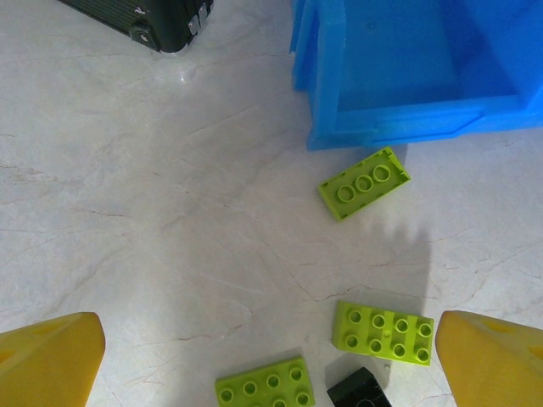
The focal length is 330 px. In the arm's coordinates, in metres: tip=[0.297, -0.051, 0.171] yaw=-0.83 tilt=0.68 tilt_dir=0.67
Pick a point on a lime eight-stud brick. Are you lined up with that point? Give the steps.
Lime eight-stud brick: at (276, 385)
Spot straight below the gripper: (256, 299)
Gap right in the image ≈ 0.013 m
Gap up in the image ≈ -0.055 m
Image right, in the arm's axes = (cos(yaw), sin(yaw)) = (cos(-0.83), sin(-0.83)) = (0.675, -0.738)
Image up, in the arm's axes = (-sin(yaw), cos(yaw)) = (0.738, 0.675)
Move = gap right · image right + gap up · image up = 0.013 · (0.675, -0.738) + (-0.055) · (0.738, 0.675) = (-0.032, -0.047) m
New position = tip + move = (0.297, -0.051) + (-0.032, -0.047) = (0.265, -0.098) m
Length of the move = √((-0.032)² + (-0.047)²) = 0.057 m
Lined up (within 0.02 m)? 0.057 ≥ 0.02, so no
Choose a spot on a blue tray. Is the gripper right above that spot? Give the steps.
Blue tray: at (391, 71)
Spot straight below the gripper: (256, 299)
Gap right in the image ≈ 0.113 m
Gap up in the image ≈ 0.183 m
Image right, in the arm's axes = (cos(yaw), sin(yaw)) = (cos(-0.83), sin(-0.83)) = (0.675, -0.738)
Image up, in the arm's axes = (-sin(yaw), cos(yaw)) = (0.738, 0.675)
Move = gap right · image right + gap up · image up = 0.113 · (0.675, -0.738) + 0.183 · (0.738, 0.675) = (0.211, 0.040) m
New position = tip + move = (0.297, -0.051) + (0.211, 0.040) = (0.508, -0.011) m
Length of the move = √(0.211² + 0.040²) = 0.215 m
Lined up (within 0.02 m)? 0.215 ≥ 0.02, so no
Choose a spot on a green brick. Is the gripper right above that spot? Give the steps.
Green brick: at (379, 174)
Spot straight below the gripper: (256, 299)
Gap right in the image ≈ 0.094 m
Gap up in the image ≈ 0.092 m
Image right, in the arm's axes = (cos(yaw), sin(yaw)) = (cos(-0.83), sin(-0.83)) = (0.675, -0.738)
Image up, in the arm's axes = (-sin(yaw), cos(yaw)) = (0.738, 0.675)
Move = gap right · image right + gap up · image up = 0.094 · (0.675, -0.738) + 0.092 · (0.738, 0.675) = (0.131, -0.007) m
New position = tip + move = (0.297, -0.051) + (0.131, -0.007) = (0.428, -0.058) m
Length of the move = √(0.131² + (-0.007)²) = 0.131 m
Lined up (within 0.02 m)? 0.131 ≥ 0.02, so no
